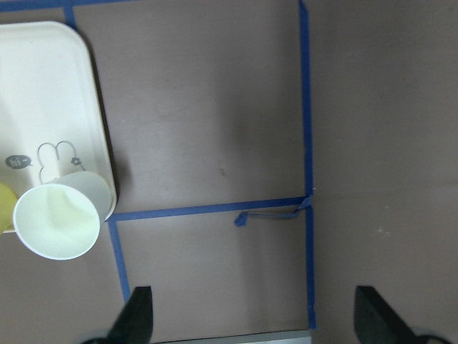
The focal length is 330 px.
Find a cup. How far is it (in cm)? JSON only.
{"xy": [59, 215], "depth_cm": 36.6}
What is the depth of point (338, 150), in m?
0.389
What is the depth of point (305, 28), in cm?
35.0
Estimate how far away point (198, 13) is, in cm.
34.1
